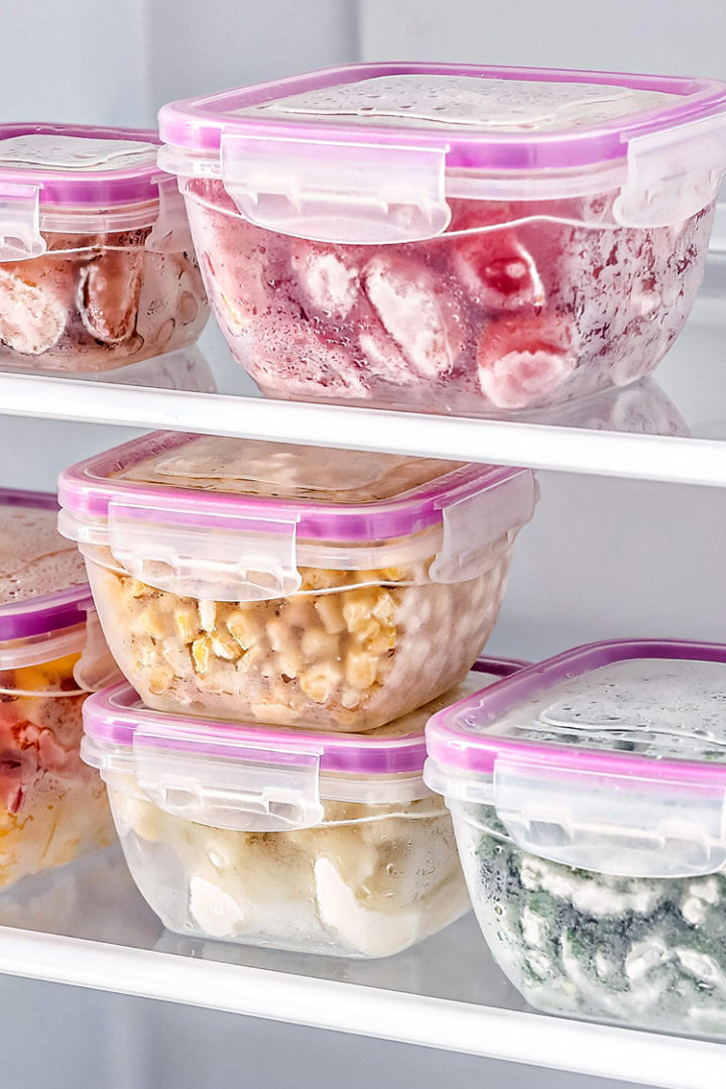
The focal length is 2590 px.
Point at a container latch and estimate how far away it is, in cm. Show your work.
Position in the image: (337, 188)
Opposite edges: (223, 174), (448, 205)
Size in the image = sqrt((448 - 223)^2 + (205 - 174)^2) = 227 px
Real size ≈ 6.8 cm
Depth = focal length * real size / size in the image = 2590 * 6.8 / 227 = 77.6 cm
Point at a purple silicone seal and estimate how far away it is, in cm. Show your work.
Position in the image: (306, 516)
Opposite edges: (57, 487), (531, 500)
Size in the image = sqrt((531 - 57)^2 + (500 - 487)^2) = 474 px
Real size ≈ 15.5 cm
Depth = focal length * real size / size in the image = 2590 * 15.5 / 474 = 84.7 cm
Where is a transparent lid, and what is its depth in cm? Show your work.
Position in the image: (284, 514)
Opposite edges: (63, 511), (529, 517)
Size in the image = sqrt((529 - 63)^2 + (517 - 511)^2) = 466 px
Real size ≈ 15.4 cm
Depth = focal length * real size / size in the image = 2590 * 15.4 / 466 = 85.6 cm
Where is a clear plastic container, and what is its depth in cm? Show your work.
Position in the image: (291, 574)
Opposite edges: (86, 558), (504, 584)
Size in the image = sqrt((504 - 86)^2 + (584 - 558)^2) = 419 px
Real size ≈ 13.8 cm
Depth = focal length * real size / size in the image = 2590 * 13.8 / 419 = 85.3 cm
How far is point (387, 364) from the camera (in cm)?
79.7
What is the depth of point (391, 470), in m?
0.872
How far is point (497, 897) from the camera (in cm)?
82.1
